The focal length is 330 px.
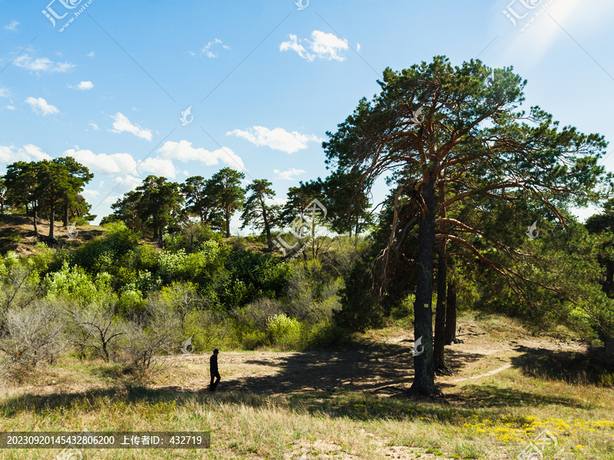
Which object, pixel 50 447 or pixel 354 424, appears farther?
pixel 354 424

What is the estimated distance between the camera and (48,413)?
7716 millimetres

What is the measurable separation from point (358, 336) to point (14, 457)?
2051 cm

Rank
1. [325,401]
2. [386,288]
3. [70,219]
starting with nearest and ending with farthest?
[325,401] → [386,288] → [70,219]

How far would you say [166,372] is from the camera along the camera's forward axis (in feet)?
42.1

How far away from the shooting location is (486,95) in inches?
420

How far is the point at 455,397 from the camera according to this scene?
11.8 metres

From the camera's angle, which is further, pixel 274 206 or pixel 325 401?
pixel 274 206

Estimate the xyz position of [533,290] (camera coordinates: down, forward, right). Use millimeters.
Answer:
(2126, 11435, 7891)

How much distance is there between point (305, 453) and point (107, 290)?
109ft

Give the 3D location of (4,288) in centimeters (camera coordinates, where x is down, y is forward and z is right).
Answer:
(431, 2360, -2223)

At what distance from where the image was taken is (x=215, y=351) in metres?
10.8

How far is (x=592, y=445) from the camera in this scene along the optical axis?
6153 mm

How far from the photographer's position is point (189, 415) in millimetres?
7672

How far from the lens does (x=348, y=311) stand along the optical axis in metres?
15.0

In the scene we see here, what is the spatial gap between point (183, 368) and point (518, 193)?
14.9m

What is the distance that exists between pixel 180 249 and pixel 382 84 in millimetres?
34499

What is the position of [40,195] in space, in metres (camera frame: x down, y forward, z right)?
(-4.22, 39.87, -33.04)

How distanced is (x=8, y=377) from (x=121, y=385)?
362cm

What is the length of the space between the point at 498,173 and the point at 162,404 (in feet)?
42.0

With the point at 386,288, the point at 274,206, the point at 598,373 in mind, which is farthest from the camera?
the point at 274,206

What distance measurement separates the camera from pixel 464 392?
1241cm
